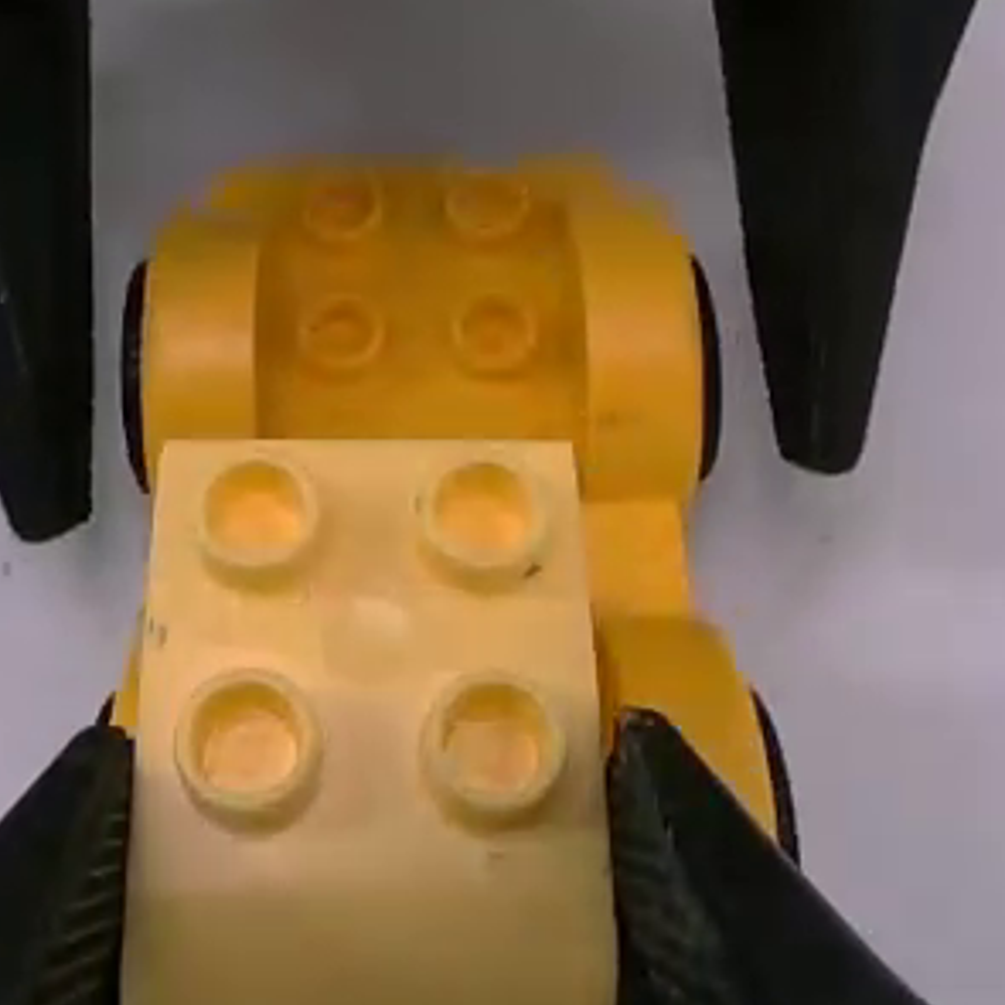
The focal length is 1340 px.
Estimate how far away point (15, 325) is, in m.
0.12
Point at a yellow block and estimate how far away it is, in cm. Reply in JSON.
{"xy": [366, 853], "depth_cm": 8.4}
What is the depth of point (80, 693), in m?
0.14
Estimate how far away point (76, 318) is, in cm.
14.3
